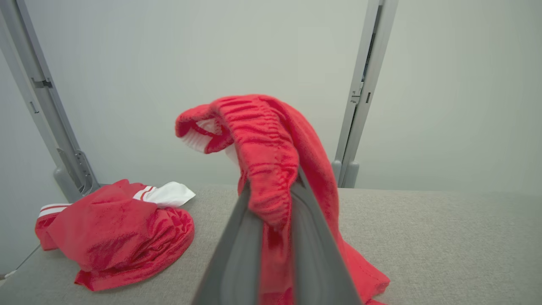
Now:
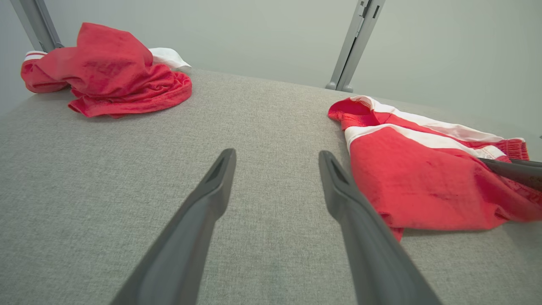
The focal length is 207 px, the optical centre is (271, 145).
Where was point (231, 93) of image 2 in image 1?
hidden
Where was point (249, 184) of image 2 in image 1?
out of view
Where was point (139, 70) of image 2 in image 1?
[141, 240]
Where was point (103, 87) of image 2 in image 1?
[107, 264]
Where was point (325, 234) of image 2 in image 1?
out of view
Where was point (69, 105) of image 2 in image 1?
[75, 278]
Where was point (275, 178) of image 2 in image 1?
out of view
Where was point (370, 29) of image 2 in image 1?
[365, 112]
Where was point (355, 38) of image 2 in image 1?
[353, 120]
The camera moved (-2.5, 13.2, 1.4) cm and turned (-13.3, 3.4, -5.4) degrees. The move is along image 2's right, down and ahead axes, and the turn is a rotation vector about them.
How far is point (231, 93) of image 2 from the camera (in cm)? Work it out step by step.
Match in image 1: hidden, so can't triangulate
Estimated depth ≈ 34.0 cm
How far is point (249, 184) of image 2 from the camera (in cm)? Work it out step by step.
Match in image 1: out of view, so can't triangulate
Estimated depth ≈ 21.0 cm
